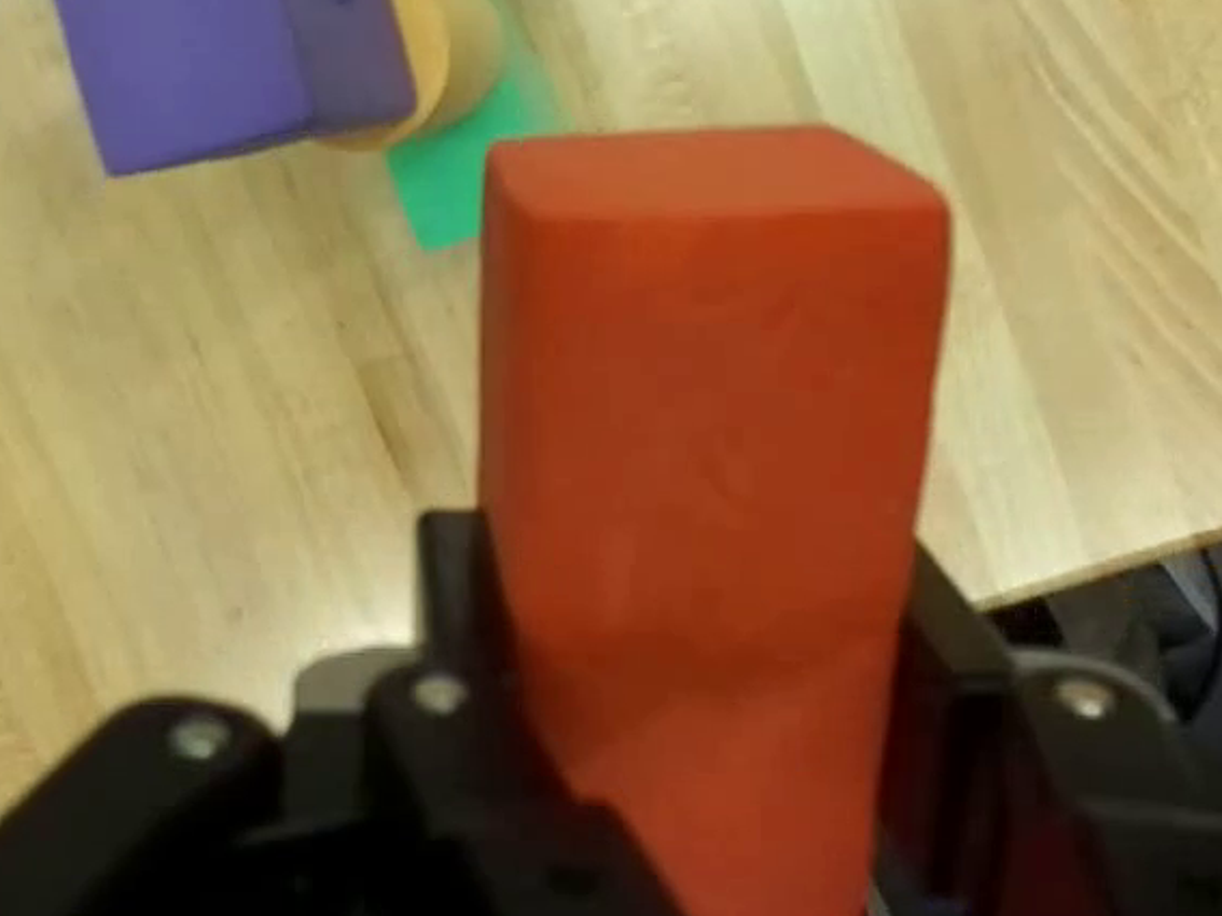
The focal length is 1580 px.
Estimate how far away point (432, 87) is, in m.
0.314
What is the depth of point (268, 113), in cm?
24.4
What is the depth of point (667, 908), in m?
0.093
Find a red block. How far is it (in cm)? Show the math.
Position in the image: (705, 399)
Edge pixels: (493, 545), (911, 549)
Span in pixels = sqrt((911 - 493)^2 + (549 - 545)^2) = 418 px
Physical span ≈ 3.6 cm
Depth = focal length * physical span / span in pixels = 1580 * 3.6 / 418 = 13.6 cm
